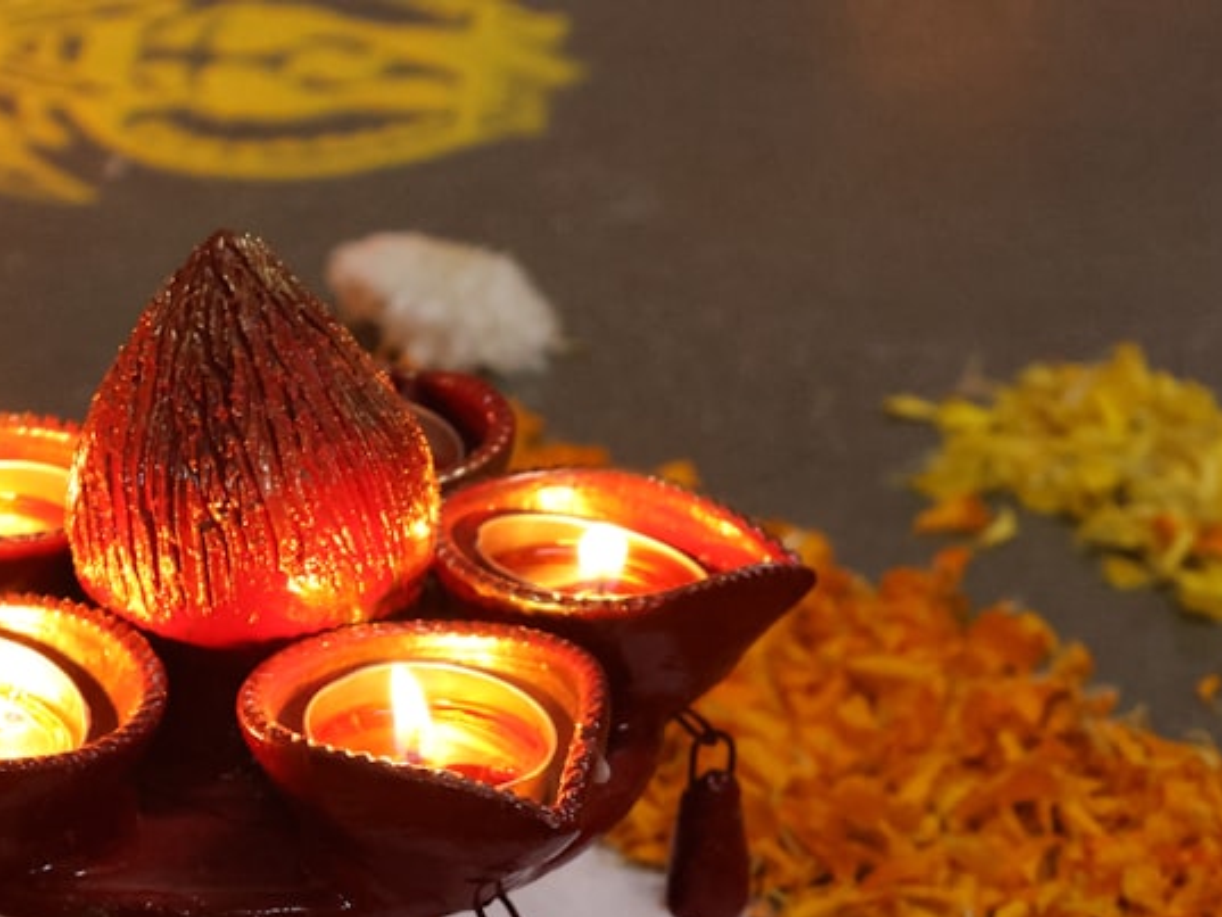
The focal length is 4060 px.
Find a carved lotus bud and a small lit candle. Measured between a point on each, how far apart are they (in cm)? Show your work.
Carved lotus bud: pixel (249, 465), depth ≈ 59.5 cm
Small lit candle: pixel (438, 722), depth ≈ 60.4 cm
Gap in the image plane ≈ 4.7 cm
Depth gap = 60.4 − 59.5 = 0.9 cm
Straight-line distance = √(gap in the image plane² + depth gap²) = √(4.7² + 0.9²) = 4.8 cm
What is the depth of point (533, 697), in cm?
60.2
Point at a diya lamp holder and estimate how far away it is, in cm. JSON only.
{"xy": [258, 724], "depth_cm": 57.7}
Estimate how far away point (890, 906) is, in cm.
70.1
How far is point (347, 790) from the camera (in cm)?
56.6
